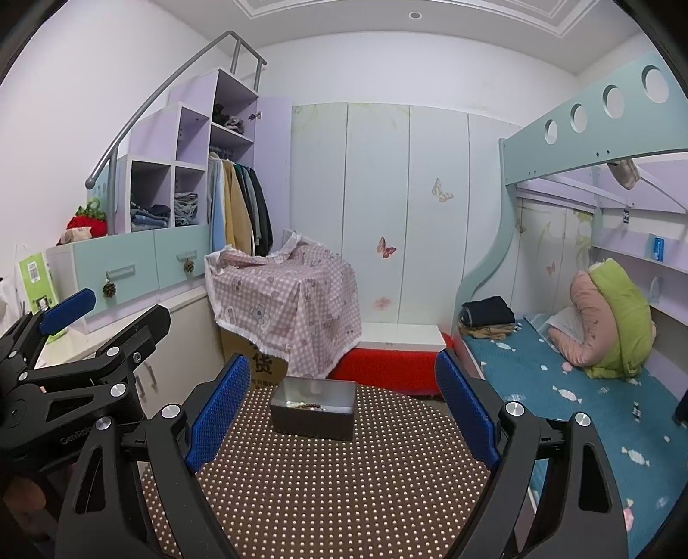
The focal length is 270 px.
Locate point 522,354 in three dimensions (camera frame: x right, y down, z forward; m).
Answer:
(0.965, 0.395, 1.163)

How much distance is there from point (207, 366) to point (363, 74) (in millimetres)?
1996

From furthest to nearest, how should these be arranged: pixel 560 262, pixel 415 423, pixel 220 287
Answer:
pixel 560 262
pixel 220 287
pixel 415 423

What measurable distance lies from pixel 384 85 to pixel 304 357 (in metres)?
1.718

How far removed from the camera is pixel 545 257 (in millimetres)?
1467

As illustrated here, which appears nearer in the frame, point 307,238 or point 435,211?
point 435,211

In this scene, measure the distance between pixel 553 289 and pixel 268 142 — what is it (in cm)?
222.8

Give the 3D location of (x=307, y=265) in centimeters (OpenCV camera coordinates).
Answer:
(-18.6, -7.0, 136.2)

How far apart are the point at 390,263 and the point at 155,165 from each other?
4.680 ft

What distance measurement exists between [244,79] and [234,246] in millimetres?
1384

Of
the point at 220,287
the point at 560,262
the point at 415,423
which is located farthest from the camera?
the point at 560,262

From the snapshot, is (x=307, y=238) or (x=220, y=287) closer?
(x=220, y=287)

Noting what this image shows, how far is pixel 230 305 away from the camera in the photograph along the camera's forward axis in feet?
3.520

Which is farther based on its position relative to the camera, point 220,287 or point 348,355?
point 348,355

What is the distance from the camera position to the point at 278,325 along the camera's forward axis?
0.995 m

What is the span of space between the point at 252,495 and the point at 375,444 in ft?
0.720

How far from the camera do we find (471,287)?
1596 mm

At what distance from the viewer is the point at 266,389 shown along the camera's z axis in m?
0.538

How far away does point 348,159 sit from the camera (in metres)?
1.583

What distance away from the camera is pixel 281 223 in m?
1.660

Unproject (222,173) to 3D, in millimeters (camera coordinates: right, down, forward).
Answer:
(-611, -537, 1170)

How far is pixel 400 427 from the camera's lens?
42.8cm

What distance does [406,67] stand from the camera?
54.08 inches
